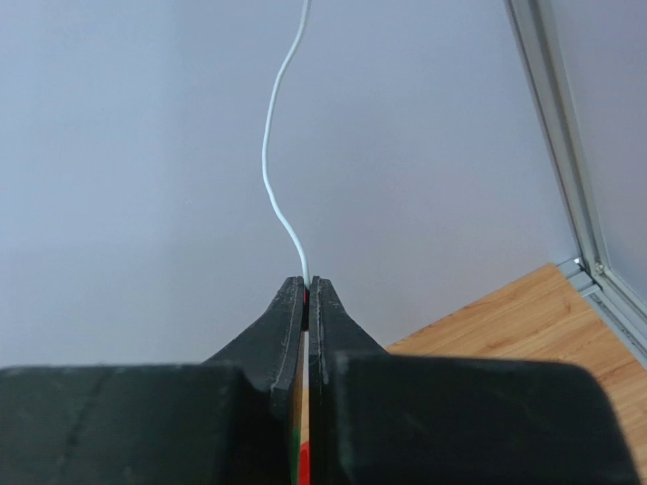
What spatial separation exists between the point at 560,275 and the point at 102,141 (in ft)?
2.258

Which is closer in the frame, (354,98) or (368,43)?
(368,43)

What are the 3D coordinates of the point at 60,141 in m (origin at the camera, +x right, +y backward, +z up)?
(-0.284, -0.454, 0.109)

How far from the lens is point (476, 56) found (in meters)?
0.480

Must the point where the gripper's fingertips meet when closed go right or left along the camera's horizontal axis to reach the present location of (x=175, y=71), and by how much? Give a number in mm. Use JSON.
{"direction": "left", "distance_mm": 143}

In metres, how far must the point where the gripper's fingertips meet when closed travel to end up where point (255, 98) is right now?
0.365

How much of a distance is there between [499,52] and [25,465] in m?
0.549

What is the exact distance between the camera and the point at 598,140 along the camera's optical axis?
0.497 metres

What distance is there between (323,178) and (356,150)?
0.053m

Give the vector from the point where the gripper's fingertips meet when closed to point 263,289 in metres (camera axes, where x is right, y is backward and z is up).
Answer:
(-0.084, -0.499, -0.054)

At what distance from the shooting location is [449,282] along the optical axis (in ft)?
2.354

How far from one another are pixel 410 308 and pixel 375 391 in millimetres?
730

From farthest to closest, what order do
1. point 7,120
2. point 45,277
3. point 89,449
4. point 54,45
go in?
point 45,277 → point 7,120 → point 54,45 → point 89,449

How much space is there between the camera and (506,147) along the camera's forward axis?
56.6 cm

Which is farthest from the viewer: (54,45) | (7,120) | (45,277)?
(45,277)

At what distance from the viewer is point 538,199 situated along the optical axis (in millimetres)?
635

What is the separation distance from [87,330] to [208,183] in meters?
0.319

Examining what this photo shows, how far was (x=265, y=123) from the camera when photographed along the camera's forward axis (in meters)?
0.469

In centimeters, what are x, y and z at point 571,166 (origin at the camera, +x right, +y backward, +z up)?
(32.3, -57.8, 10.0)

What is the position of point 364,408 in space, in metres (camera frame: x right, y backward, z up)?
(0.003, -0.033, -0.012)

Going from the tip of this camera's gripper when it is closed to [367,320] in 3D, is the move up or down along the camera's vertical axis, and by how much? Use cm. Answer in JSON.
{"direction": "down", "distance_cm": 11.5}

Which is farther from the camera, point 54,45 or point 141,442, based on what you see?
point 54,45

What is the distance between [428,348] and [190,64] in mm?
579

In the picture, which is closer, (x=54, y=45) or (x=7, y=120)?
(x=54, y=45)

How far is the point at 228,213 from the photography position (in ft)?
1.802

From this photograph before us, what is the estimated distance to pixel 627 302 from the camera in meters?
0.659

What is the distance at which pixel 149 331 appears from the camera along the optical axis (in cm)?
65.9
